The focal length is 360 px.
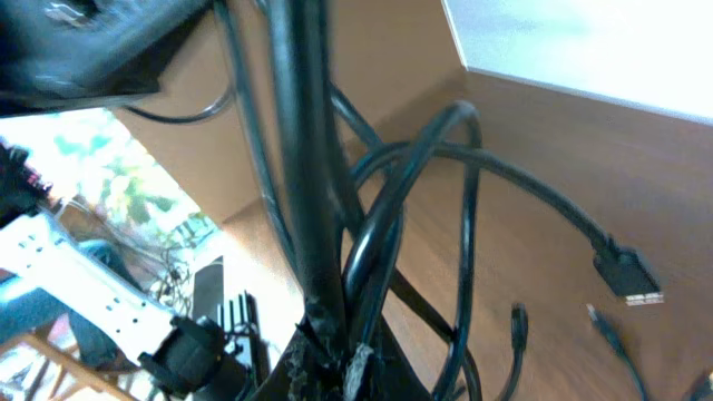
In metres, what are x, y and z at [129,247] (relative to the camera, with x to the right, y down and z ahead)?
(-1.566, 0.343, 2.513)

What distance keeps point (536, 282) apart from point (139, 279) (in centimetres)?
278.8

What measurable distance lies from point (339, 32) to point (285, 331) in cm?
68.4

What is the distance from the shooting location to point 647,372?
0.33 m

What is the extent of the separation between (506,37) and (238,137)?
2.190 ft

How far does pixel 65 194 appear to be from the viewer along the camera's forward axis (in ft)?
7.47

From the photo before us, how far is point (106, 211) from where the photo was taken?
7.904 feet

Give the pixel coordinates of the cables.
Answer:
(383, 212)

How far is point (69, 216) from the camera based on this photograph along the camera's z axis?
7.335 ft

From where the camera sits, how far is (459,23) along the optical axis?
92.8 centimetres

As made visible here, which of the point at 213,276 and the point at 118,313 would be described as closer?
the point at 118,313

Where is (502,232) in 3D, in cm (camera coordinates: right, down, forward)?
(21.9, 4.9, 52.9)

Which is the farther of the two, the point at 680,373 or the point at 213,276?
the point at 213,276

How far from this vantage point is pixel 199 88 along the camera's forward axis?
825 millimetres

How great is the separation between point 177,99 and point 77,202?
6.591ft

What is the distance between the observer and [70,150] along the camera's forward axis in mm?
2215

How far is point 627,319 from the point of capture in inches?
14.65

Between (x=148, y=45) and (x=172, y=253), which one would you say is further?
(x=172, y=253)
